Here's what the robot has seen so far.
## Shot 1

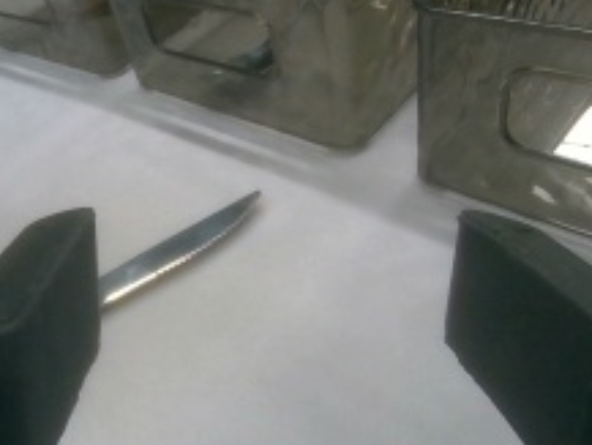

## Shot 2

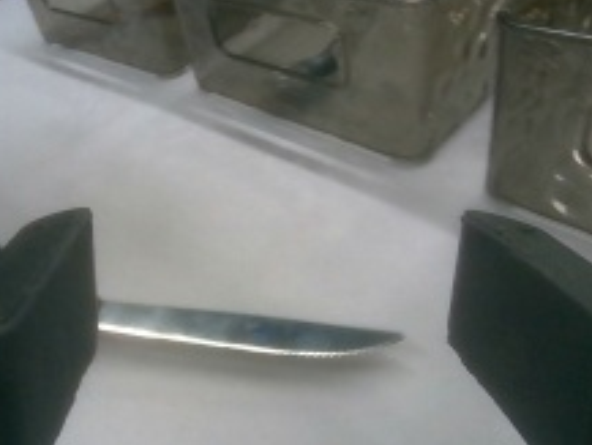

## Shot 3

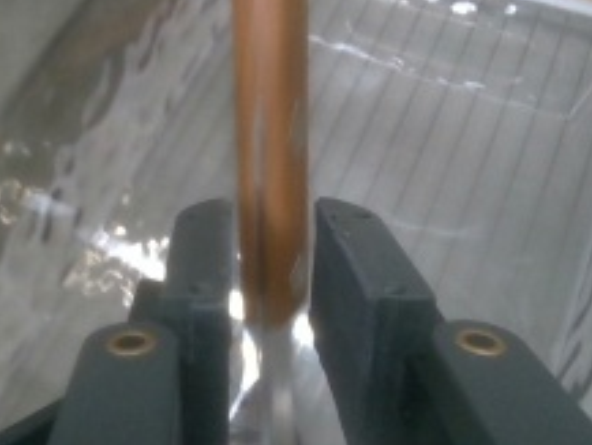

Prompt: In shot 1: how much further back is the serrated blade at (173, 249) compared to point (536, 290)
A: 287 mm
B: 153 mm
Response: B

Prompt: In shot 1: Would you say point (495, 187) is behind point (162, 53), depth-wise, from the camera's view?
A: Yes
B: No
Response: B

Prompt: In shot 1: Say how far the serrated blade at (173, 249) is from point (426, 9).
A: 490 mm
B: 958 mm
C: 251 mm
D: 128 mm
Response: D

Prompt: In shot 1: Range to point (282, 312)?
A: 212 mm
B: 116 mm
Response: A

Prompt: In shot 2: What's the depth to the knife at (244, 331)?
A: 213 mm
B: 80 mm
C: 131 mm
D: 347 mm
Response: A

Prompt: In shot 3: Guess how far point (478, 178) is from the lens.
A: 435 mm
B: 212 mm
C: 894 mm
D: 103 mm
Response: B

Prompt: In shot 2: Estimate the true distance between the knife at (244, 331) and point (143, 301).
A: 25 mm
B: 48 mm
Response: B

